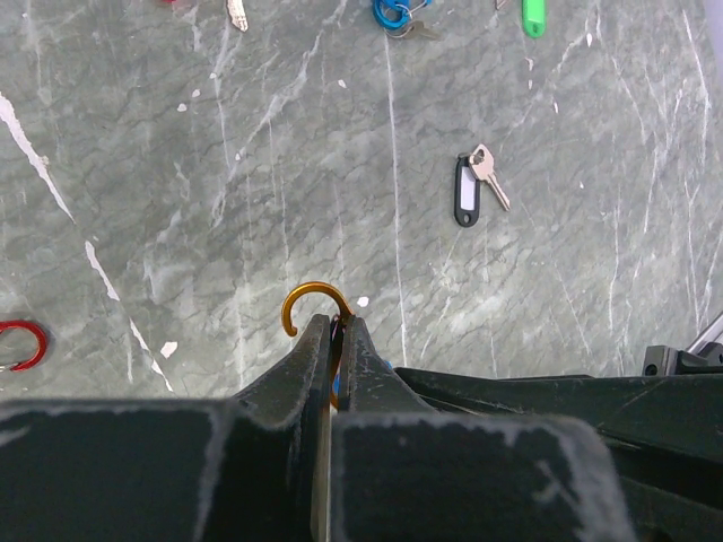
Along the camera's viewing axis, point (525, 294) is 34 centimeters out.
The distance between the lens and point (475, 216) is 31 centimeters.
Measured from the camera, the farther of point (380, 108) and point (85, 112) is point (380, 108).
